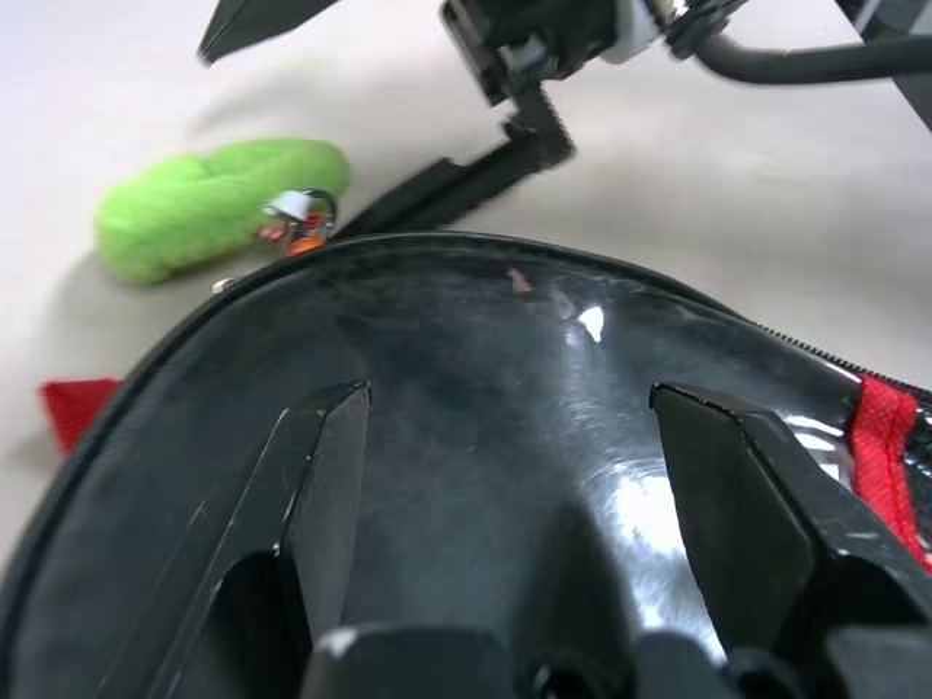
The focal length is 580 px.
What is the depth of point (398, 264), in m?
0.15
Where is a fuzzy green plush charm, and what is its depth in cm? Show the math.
Pixel: (190, 211)
Edges: (98, 246), (338, 151)
Span in pixels = √((338 − 98)² + (246 − 151)²) = 258 px
Actual span ≈ 8.0 cm
Depth = focal length × actual span ÷ span in pixels = 580 × 8.0 ÷ 258 = 18.0 cm
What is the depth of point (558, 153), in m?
0.17
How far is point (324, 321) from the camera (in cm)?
13.7
